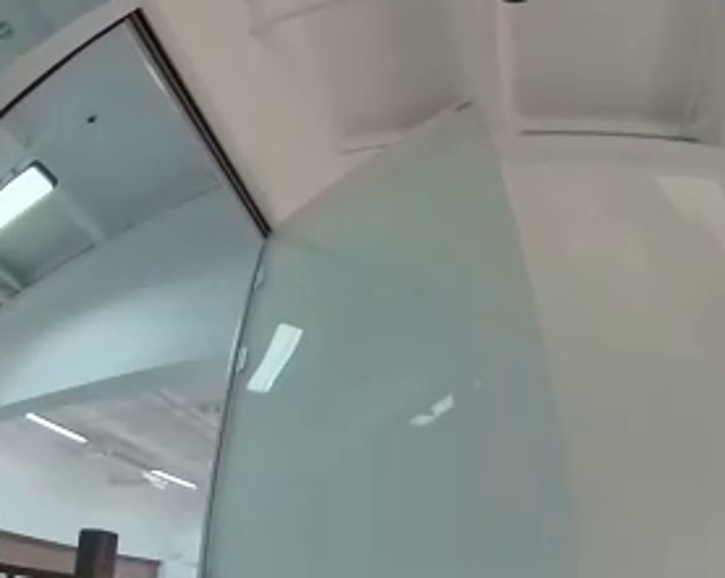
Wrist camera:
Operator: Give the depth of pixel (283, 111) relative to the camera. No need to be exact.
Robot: 186 centimeters
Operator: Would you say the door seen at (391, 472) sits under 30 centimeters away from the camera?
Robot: no
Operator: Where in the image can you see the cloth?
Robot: no cloth visible
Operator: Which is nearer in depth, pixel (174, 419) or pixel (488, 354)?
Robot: pixel (488, 354)
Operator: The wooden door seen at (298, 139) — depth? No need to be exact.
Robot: wooden door not visible
